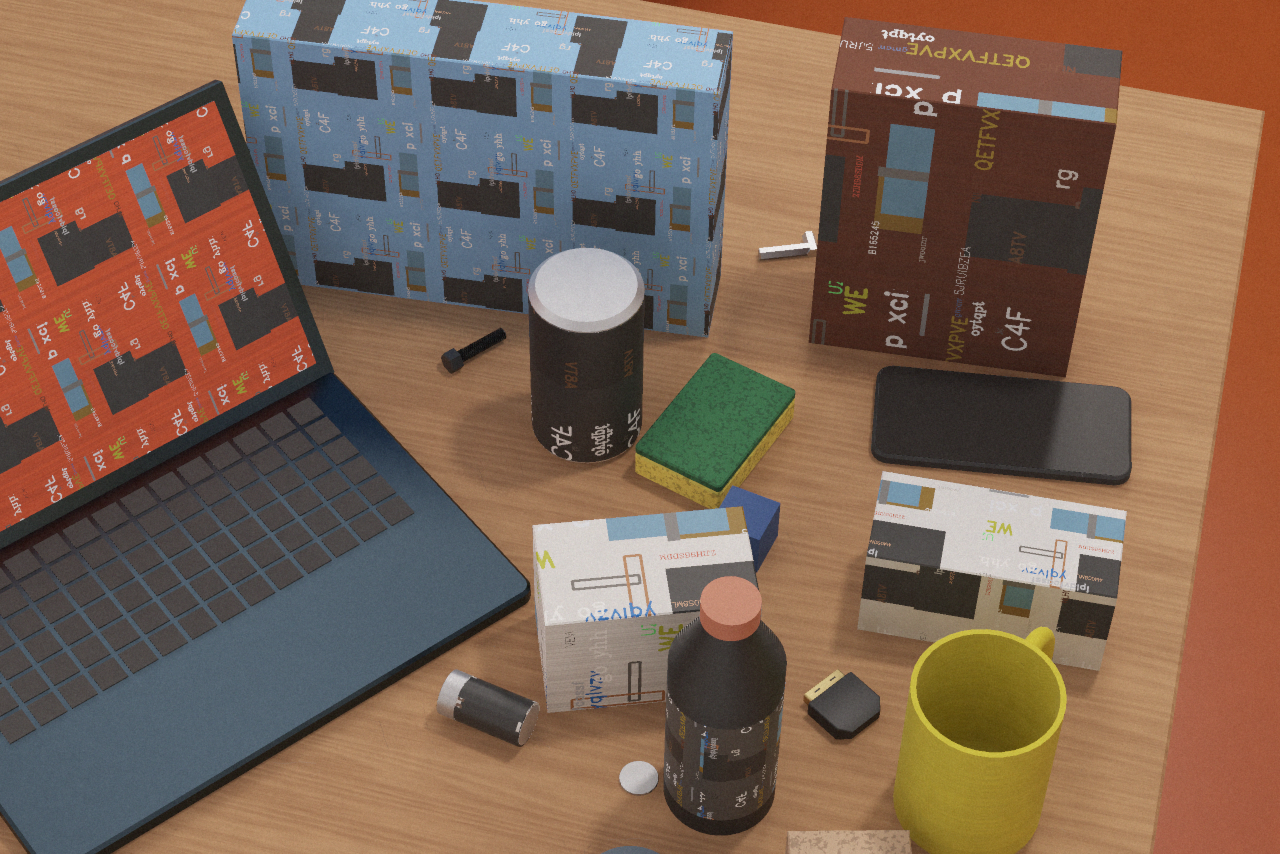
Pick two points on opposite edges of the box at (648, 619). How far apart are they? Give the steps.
Physical size ≈ 10.4 cm
Edges: (639, 516), (656, 701)
Apparent size = √((656 − 639)² + (701 − 516)²) = 186 px
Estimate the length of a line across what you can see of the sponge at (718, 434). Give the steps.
Physical size ≈ 6.3 cm
Edges: (674, 399), (756, 463)
Apparent size = √((756 − 674)² + (463 − 399)²) = 104 px
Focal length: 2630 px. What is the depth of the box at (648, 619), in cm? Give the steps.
Depth = focal length × physical size ÷ apparent size = 2630 × 10.4 ÷ 186 = 147.1 cm
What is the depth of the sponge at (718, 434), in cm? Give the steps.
Depth = focal length × physical size ÷ apparent size = 2630 × 6.3 ÷ 104 = 159.3 cm
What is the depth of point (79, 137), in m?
1.735
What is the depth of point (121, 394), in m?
1.515
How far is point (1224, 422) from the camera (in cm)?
259.9
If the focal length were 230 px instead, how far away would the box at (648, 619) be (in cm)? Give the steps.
Depth = focal length × physical size ÷ apparent size = 230 × 10.4 ÷ 186 = 12.9 cm
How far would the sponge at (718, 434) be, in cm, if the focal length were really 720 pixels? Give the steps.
Depth = focal length × physical size ÷ apparent size = 720 × 6.3 ÷ 104 = 43.6 cm
